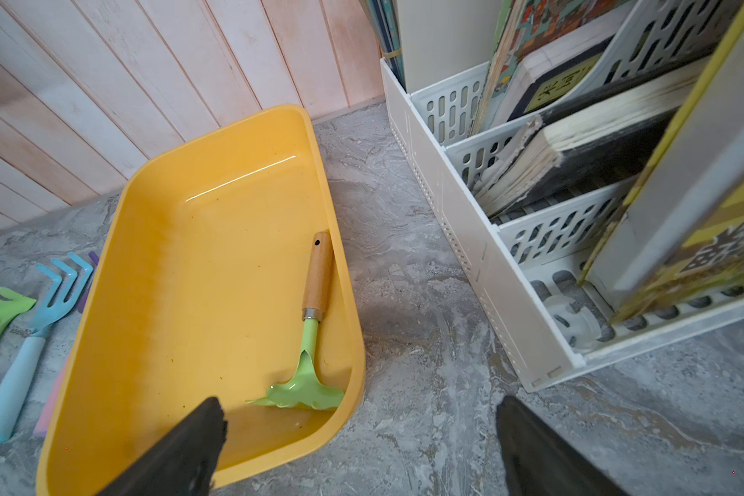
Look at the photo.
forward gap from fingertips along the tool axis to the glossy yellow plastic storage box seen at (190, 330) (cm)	17.6
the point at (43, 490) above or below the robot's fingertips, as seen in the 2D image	below
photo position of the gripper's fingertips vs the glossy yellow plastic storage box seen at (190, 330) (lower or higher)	lower
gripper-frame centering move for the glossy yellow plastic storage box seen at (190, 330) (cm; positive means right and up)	-18.8, -12.0
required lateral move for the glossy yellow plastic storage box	left
